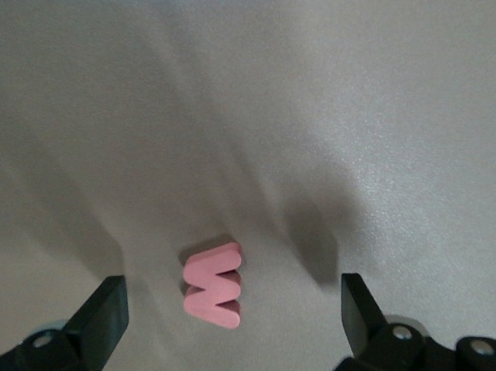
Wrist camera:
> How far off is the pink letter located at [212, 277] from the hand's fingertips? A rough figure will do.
about 0.02 m
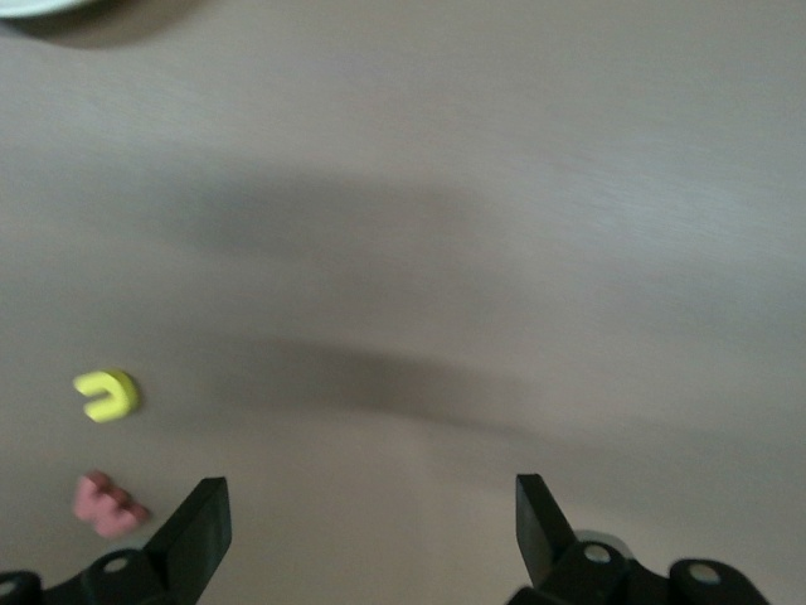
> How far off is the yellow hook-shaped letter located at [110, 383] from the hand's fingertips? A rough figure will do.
about 0.16 m
